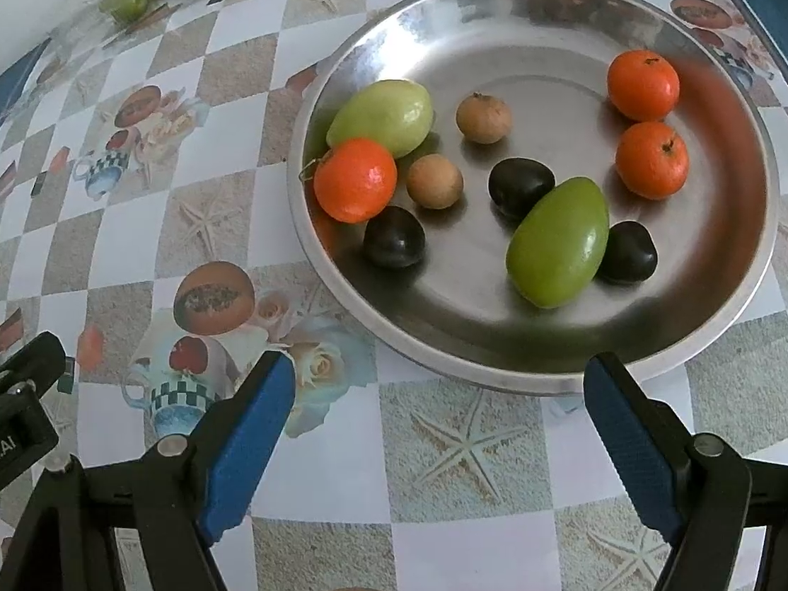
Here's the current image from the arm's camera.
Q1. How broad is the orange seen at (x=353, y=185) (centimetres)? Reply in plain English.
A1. Something like 3.6 cm.

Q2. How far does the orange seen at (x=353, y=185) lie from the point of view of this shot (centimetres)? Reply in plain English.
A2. The depth is 17.1 cm.

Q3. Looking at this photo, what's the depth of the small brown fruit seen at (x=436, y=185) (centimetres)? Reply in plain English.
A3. 19.0 cm or so.

